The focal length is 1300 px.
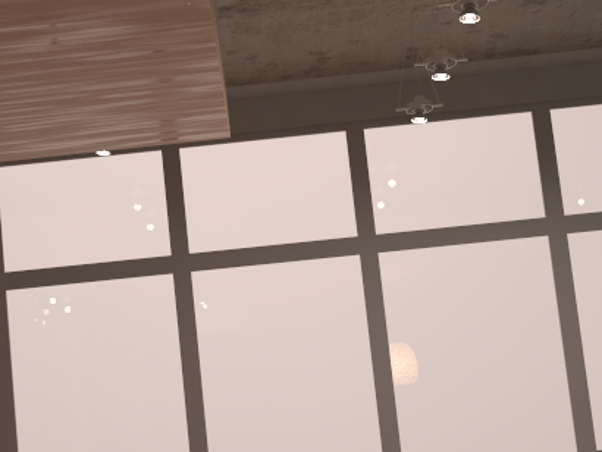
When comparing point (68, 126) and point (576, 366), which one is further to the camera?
point (576, 366)

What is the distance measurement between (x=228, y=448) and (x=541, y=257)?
197cm

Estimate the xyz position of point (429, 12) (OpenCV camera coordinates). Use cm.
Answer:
(61, -102, 623)

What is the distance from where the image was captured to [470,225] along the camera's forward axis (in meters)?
7.09

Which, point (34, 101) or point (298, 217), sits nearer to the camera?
point (34, 101)

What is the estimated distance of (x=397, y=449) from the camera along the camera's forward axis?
6.91m

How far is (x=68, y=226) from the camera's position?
23.1 ft

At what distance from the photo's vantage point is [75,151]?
4778 mm

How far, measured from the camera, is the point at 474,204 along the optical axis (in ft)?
23.4

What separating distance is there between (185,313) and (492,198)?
1.78 m

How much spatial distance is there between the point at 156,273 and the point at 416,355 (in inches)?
57.8

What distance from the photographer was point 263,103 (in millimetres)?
7129

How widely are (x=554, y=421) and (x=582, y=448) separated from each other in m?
0.20

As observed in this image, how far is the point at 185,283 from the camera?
7016 millimetres

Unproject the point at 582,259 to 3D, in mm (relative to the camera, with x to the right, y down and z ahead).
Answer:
(1505, 179, 7086)

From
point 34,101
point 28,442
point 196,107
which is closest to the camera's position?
point 34,101

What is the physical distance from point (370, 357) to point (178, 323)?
105 centimetres

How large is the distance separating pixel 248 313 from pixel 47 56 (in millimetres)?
3616

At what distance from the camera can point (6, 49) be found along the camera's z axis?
11.2ft

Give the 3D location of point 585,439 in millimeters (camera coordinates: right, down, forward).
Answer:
(1491, 1127, 6941)

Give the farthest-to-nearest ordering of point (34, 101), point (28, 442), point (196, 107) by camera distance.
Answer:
point (28, 442) → point (196, 107) → point (34, 101)

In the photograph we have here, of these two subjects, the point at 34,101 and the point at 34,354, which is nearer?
the point at 34,101

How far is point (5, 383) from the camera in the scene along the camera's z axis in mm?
6914
